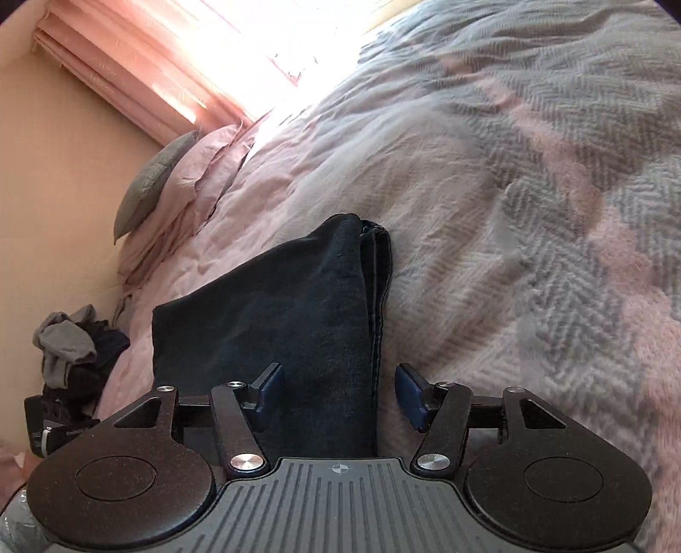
How far back from the lens is the spot at (315, 446)? 11.6 cm
The spot at (128, 255) farther than the spot at (453, 165) by? 87.1 cm
Is the camera more than 35 cm away from the spot at (513, 189)? Return a boolean. false
The spot at (101, 407) vs the spot at (283, 76): is the first one nearer the camera? Return a boolean. true
What is the distance between the camera and the spot at (172, 427)? 6.6 cm
How far would I have to move to get from the spot at (283, 76) to the spot at (315, 446) in a straight line? 189.9 cm
How distant is the spot at (513, 189) from the spot at (172, 427)? 19.8 cm
